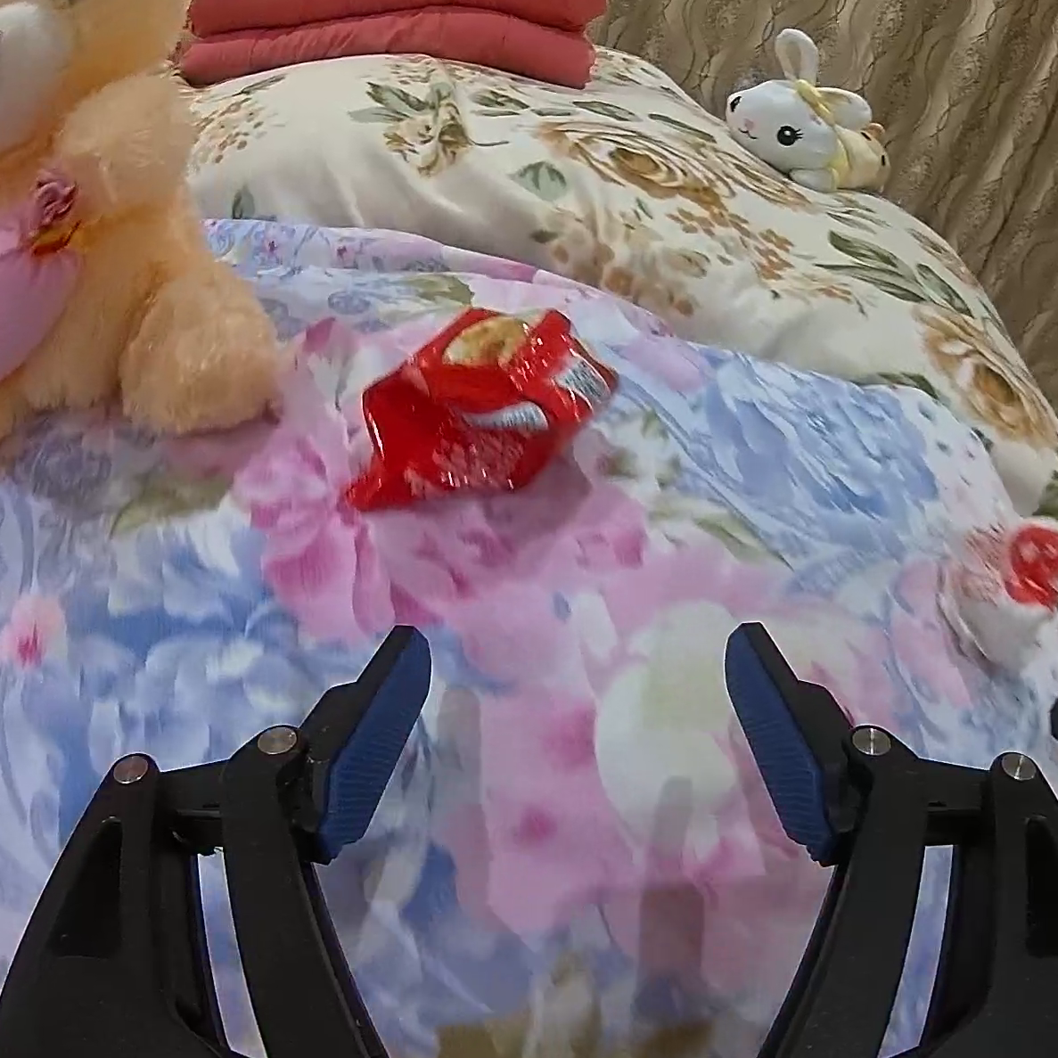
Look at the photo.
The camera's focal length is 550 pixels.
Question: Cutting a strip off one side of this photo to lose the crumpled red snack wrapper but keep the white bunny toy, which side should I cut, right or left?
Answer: left

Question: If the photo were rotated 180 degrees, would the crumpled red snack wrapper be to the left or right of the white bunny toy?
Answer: right

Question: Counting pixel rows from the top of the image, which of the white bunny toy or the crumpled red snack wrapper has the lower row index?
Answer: the white bunny toy

